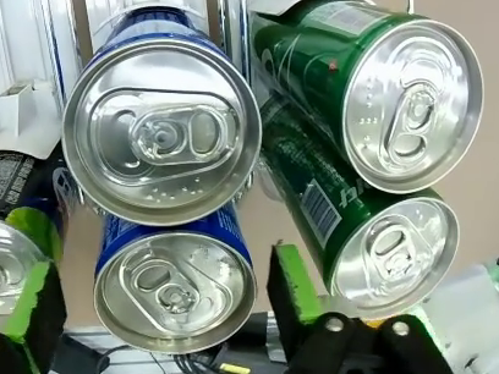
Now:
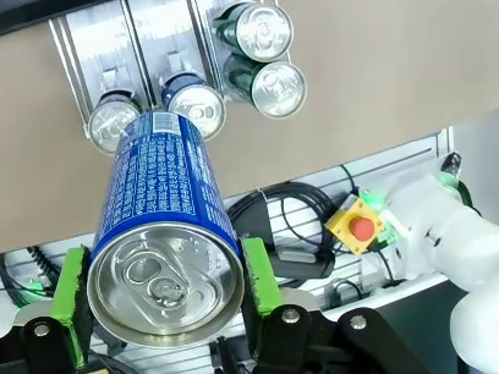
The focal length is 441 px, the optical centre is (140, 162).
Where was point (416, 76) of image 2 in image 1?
out of view
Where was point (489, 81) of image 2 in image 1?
out of view
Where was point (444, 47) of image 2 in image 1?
out of view
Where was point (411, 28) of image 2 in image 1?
out of view
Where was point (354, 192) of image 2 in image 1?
hidden
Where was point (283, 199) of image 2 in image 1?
hidden
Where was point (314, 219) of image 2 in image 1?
hidden
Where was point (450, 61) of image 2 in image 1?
out of view
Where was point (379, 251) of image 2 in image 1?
hidden
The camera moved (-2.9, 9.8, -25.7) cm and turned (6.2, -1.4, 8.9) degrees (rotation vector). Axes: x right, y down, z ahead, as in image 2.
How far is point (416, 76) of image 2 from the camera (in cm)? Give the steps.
Match in image 1: out of view, so can't triangulate
Estimated depth ≈ 51.7 cm
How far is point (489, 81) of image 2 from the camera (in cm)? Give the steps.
Match in image 1: out of view, so can't triangulate
Estimated depth ≈ 51.8 cm
